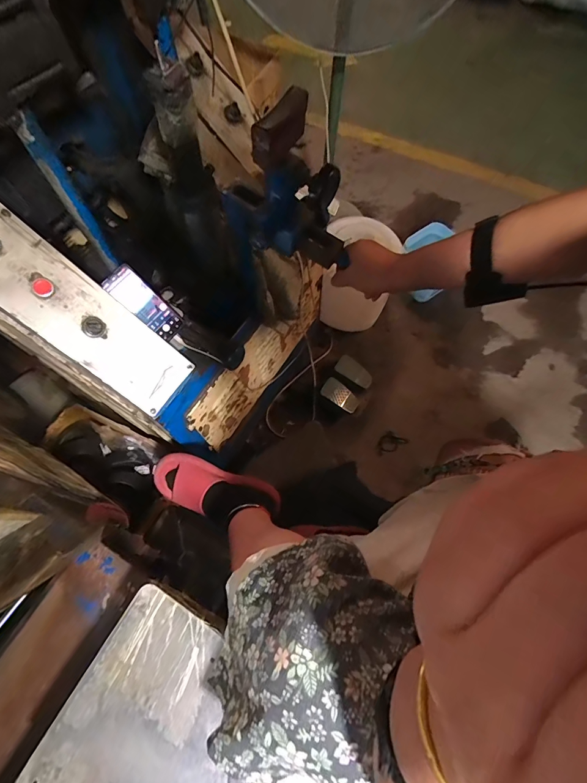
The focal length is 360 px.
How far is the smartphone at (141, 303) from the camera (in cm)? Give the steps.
Edges: (112, 274), (177, 332)
True size across the view ≈ 17.3 cm
Apparent size = √((177 - 112)² + (332 - 274)²) = 87 px
Depth = focal length · true size / apparent size = 360 · 17.3 / 87 = 71.6 cm
